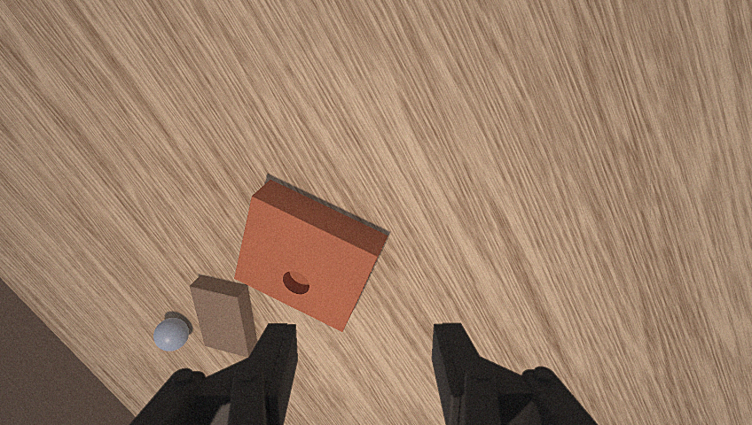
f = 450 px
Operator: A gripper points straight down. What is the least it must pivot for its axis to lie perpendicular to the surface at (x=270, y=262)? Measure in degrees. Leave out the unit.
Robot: 0
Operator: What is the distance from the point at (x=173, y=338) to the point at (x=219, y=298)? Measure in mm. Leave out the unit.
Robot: 111
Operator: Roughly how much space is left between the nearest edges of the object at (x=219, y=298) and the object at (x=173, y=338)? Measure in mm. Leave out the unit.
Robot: 30
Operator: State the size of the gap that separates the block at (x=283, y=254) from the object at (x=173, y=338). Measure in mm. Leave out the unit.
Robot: 165
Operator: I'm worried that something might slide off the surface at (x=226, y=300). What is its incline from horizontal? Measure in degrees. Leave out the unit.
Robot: 1
